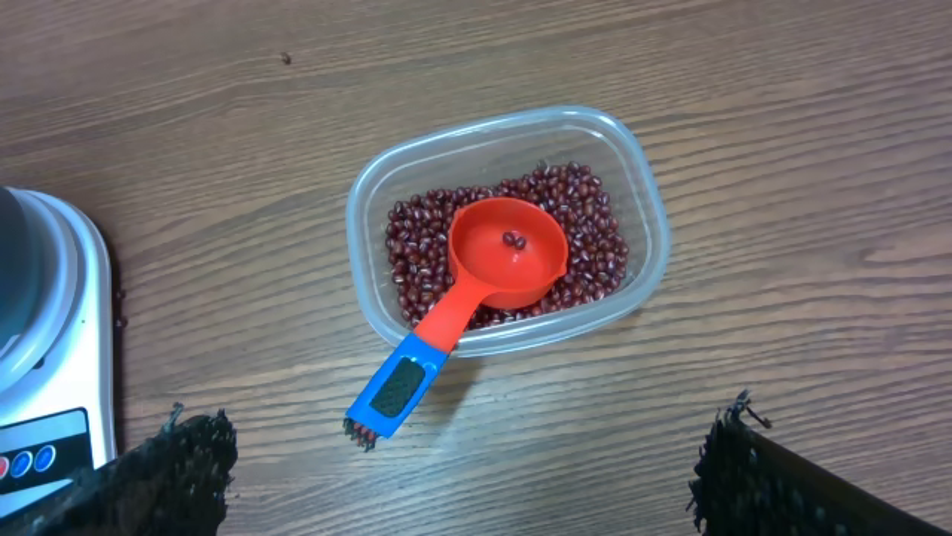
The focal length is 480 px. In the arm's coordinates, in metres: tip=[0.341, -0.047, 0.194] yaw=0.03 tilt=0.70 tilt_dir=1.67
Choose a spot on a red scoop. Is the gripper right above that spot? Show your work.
Red scoop: pixel (503, 256)
Where the gripper would land: (492, 413)
Gap right in the picture ≈ 0.007 m
Gap up in the picture ≈ 0.088 m
Picture right, in the arm's axes = (cos(yaw), sin(yaw)) = (cos(0.03), sin(0.03)) = (1.000, 0.030)
Picture up, in the arm's axes = (-sin(yaw), cos(yaw)) = (-0.030, 1.000)
Move = gap right × picture right + gap up × picture up = 0.007 × (1.000, 0.030) + 0.088 × (-0.030, 1.000) = (0.004, 0.088) m
New position = tip + move = (0.341, -0.047) + (0.004, 0.088) = (0.345, 0.041) m
Length of the move = √(0.004² + 0.088²) = 0.088 m
Lined up (within 0.02 m)? 0.088 ≥ 0.02, so no
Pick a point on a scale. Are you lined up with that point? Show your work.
Scale: pixel (54, 328)
Where the gripper would land: (492, 413)
Gap right in the picture ≈ -0.267 m
Gap up in the picture ≈ 0.046 m
Picture right, in the arm's axes = (cos(yaw), sin(yaw)) = (cos(0.03), sin(0.03)) = (1.000, 0.030)
Picture up, in the arm's axes = (-sin(yaw), cos(yaw)) = (-0.030, 1.000)
Move = gap right × picture right + gap up × picture up = -0.267 × (1.000, 0.030) + 0.046 × (-0.030, 1.000) = (-0.268, 0.038) m
New position = tip + move = (0.341, -0.047) + (-0.268, 0.038) = (0.073, -0.009) m
Length of the move = √((-0.268)² + 0.038²) = 0.271 m
Lined up (within 0.02 m)? 0.271 ≥ 0.02, so no
